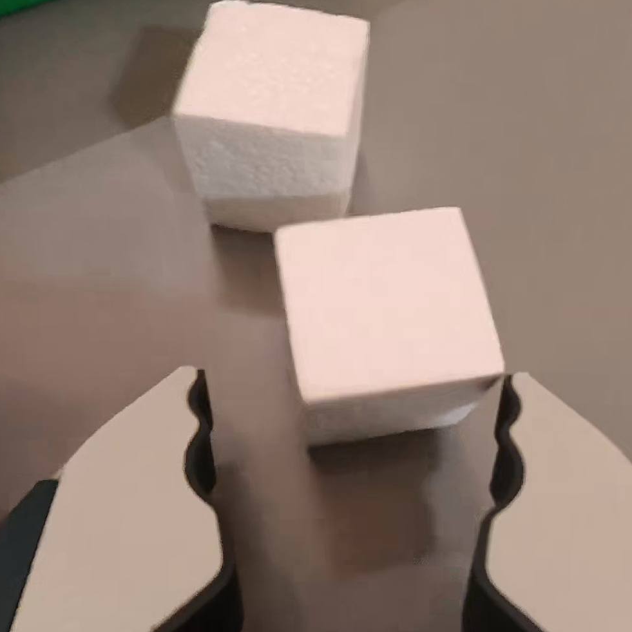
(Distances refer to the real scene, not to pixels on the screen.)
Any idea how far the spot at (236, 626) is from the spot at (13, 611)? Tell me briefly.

Around 0.029m.

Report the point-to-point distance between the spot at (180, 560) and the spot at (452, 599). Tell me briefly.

0.100m or so.

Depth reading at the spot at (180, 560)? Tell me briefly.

Maybe 0.072m.

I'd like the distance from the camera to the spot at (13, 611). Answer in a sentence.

Its depth is about 0.065m.

